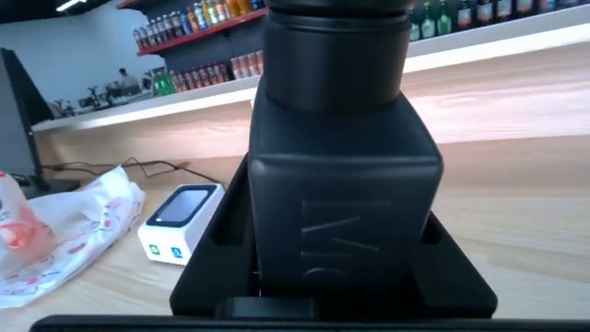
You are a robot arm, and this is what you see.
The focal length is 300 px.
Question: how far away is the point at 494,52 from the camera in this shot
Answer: The distance between the lens and the point at 494,52 is 334 millimetres.

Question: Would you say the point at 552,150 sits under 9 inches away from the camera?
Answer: No

